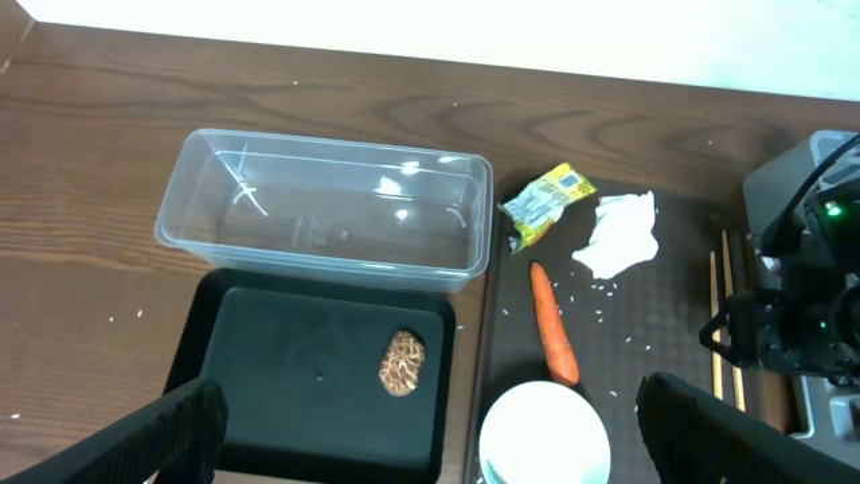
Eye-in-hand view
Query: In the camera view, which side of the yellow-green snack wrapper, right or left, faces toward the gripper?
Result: Left.
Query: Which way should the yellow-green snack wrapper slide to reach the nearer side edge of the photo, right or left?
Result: Right.
